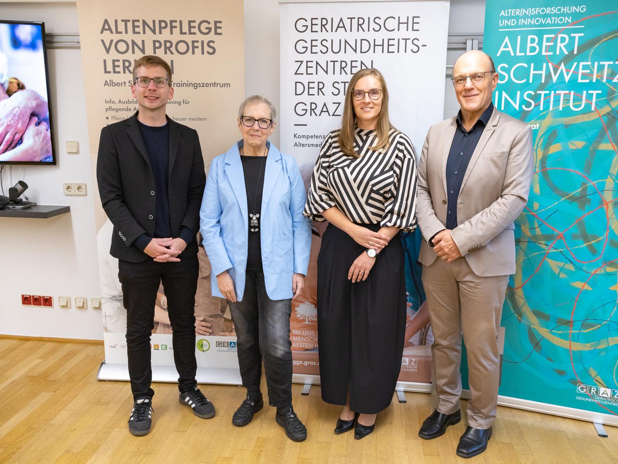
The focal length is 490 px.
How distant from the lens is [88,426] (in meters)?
2.53

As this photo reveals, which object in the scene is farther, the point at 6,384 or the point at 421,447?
the point at 6,384

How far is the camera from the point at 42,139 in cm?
320

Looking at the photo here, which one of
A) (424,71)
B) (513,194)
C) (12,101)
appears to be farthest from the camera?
(12,101)

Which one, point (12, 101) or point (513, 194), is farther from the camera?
point (12, 101)

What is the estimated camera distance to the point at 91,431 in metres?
2.48

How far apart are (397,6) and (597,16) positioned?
0.94 m

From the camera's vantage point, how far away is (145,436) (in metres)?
2.44

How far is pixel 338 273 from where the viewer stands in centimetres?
231

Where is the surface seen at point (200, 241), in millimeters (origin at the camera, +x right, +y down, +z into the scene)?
(-632, 57, 2850)

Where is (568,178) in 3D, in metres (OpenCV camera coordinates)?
(1.30, -0.27, 2.44)

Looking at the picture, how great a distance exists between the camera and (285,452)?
2311 mm

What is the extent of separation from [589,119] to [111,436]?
111 inches

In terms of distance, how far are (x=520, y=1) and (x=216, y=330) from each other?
2.42 m

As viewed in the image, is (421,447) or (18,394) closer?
(421,447)

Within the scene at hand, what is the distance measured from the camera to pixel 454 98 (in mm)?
2842

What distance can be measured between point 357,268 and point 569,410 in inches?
57.2

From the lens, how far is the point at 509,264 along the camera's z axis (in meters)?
2.23

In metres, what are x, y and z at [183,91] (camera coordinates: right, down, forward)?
(-0.71, -0.80, 2.77)

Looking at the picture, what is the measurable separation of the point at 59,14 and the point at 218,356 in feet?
7.78

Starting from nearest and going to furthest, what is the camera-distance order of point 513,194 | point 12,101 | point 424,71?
1. point 513,194
2. point 424,71
3. point 12,101

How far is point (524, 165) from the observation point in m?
2.12

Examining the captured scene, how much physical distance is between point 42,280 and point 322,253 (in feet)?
7.43
